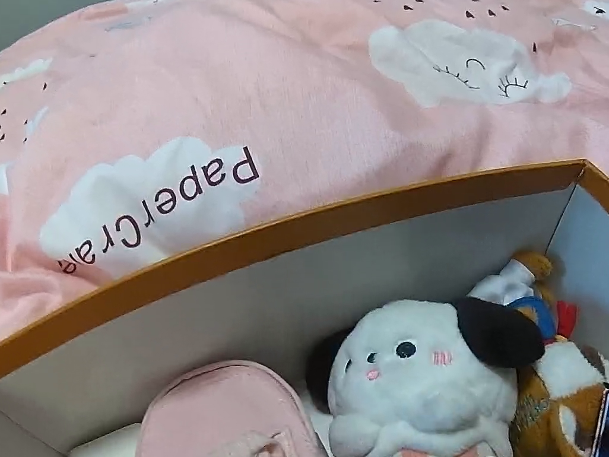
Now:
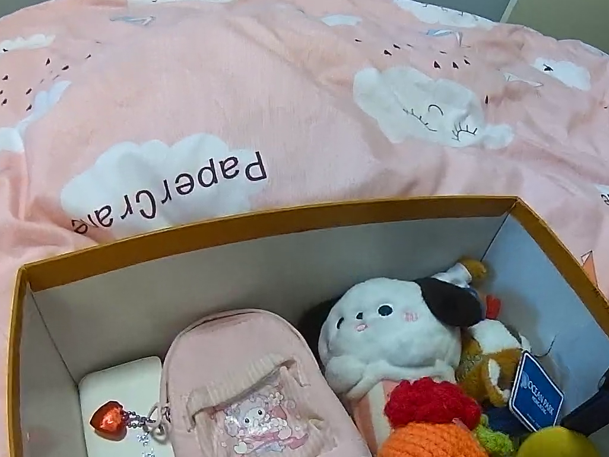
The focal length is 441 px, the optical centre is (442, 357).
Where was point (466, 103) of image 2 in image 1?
[511, 53]
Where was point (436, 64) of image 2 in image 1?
[469, 14]
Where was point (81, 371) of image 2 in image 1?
[63, 449]
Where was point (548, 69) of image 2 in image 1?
[599, 11]
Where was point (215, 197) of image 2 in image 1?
[202, 211]
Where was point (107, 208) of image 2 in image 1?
[87, 243]
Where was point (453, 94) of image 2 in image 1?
[493, 45]
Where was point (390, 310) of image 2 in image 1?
[413, 349]
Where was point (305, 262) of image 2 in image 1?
[290, 296]
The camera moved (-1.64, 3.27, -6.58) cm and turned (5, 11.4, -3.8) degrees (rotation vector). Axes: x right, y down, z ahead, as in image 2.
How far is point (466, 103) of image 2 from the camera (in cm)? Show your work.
In image 1: (511, 53)
Lens distortion: too large to triangulate
Depth ≈ 45.6 cm
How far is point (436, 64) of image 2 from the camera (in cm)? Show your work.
In image 1: (469, 14)
Lens distortion: too large to triangulate
Depth ≈ 45.1 cm
